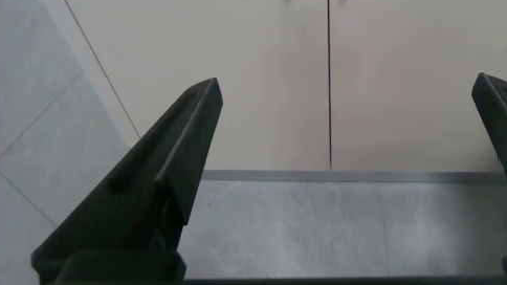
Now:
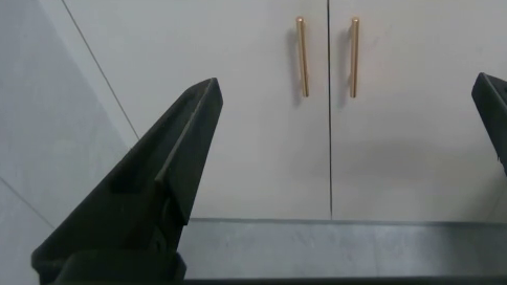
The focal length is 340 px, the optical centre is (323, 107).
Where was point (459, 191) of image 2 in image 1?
[482, 129]
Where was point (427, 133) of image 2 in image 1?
[448, 42]
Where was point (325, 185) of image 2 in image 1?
[323, 121]
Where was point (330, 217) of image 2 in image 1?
[329, 167]
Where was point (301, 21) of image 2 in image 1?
out of view
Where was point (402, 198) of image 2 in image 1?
[414, 140]
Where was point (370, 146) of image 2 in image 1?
[377, 62]
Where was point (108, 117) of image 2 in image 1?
[57, 21]
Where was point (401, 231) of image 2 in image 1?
[411, 188]
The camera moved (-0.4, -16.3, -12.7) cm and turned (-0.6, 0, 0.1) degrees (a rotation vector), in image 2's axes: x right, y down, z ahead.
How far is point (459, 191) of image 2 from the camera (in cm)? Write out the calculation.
Same point in image 1: (482, 129)
Lens distortion: small
Without the rotation = (482, 129) rotated by (0.6, 0, -0.1) degrees = (482, 125)
Disparity in y = 125 − 191 = -66 px
Pixels from centre = 125 − 107 = 18 px
Depth = (focal length × move down − pixels from centre × move ahead) ÷ disparity = (340 × (-16.3) − 18 × (-12.7)) ÷ (-66) = (-5542 − (-228.6)) ÷ (-66) = -5313.4 ÷ (-66) = 80.5 cm
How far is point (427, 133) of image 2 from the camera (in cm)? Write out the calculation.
Same point in image 1: (448, 42)
Lens distortion: small
Without the rotation = (448, 42) rotated by (0.6, 0, -0.1) degrees = (448, 38)
Disparity in y = 38 − 133 = -95 px
Pixels from centre = 38 − 107 = -69 px
Depth = (focal length × move down − pixels from centre × move ahead) ÷ disparity = (340 × (-16.3) − (-69) × (-12.7)) ÷ (-95) = (-5542 − 876.3) ÷ (-95) = -6418.3 ÷ (-95) = 67.6 cm
